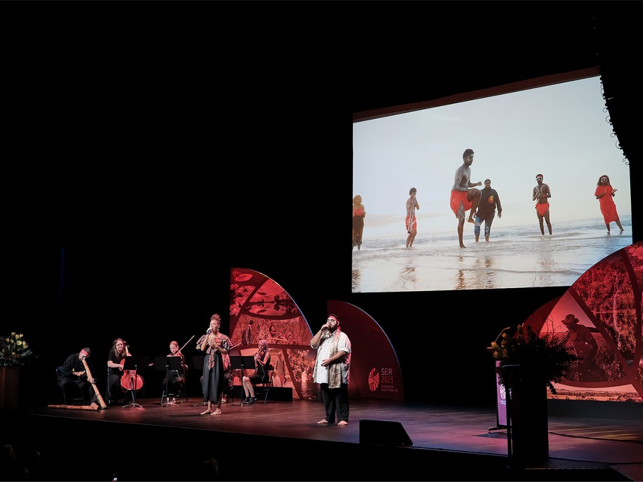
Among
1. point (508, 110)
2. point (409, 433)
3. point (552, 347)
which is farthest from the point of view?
point (508, 110)

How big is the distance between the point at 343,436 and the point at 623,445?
282 centimetres

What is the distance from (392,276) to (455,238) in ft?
4.44

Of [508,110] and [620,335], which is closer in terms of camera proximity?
[620,335]

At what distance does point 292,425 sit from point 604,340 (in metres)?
4.54

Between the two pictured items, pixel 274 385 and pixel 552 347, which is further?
pixel 274 385

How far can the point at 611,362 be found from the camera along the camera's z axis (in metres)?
8.91

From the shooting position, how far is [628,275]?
892cm

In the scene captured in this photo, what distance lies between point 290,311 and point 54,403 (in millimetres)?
4485

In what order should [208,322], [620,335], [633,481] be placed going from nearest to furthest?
1. [633,481]
2. [620,335]
3. [208,322]

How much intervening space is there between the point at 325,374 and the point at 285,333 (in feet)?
13.4

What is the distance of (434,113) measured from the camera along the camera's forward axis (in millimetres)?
11531

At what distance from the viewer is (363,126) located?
12391 millimetres

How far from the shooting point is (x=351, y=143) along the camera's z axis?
12766 mm

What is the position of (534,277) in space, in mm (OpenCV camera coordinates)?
(3351, 571, 10062)

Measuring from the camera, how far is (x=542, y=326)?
30.9 ft

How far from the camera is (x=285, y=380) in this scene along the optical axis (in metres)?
12.2

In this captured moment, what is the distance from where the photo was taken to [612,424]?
830cm

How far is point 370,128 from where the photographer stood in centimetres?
1228

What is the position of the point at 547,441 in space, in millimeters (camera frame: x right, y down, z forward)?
(2001, 1779, 5668)

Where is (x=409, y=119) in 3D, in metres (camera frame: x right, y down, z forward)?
(1.63, -2.23, 11.80)

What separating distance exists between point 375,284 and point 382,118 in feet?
10.3
